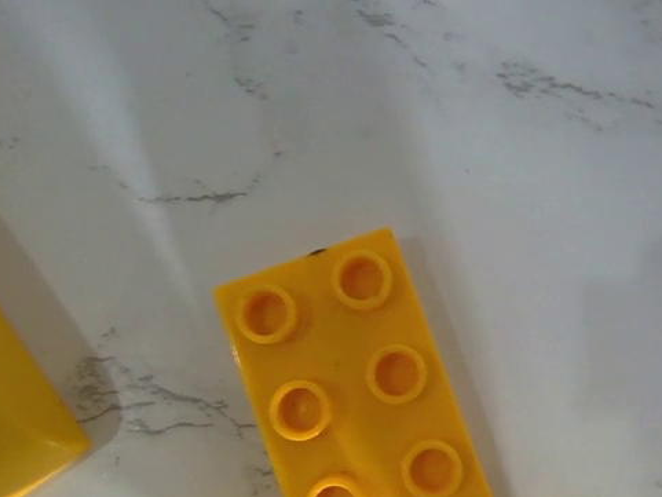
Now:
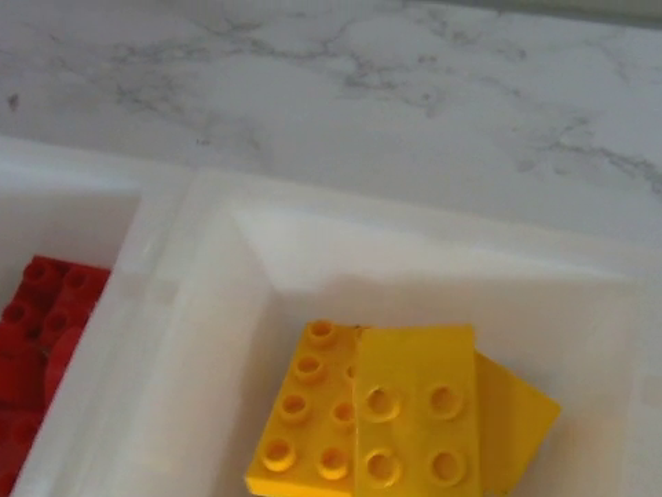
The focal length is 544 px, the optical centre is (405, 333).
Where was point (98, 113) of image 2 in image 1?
out of view
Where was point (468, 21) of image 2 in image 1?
out of view
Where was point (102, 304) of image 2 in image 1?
out of view
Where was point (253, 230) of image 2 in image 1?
out of view
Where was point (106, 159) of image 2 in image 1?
out of view
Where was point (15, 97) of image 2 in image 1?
out of view
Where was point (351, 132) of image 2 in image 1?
out of view
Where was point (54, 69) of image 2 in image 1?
out of view
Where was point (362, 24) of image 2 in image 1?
out of view
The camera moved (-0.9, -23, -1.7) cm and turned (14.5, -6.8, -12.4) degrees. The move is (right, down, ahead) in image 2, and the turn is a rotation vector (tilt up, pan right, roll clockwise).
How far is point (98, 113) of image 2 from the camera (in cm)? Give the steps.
Same point in image 1: out of view, so can't triangulate
Depth by eye ≈ 24.3 cm
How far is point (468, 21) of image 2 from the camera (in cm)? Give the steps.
Same point in image 1: out of view, so can't triangulate
Depth by eye ≈ 25.6 cm
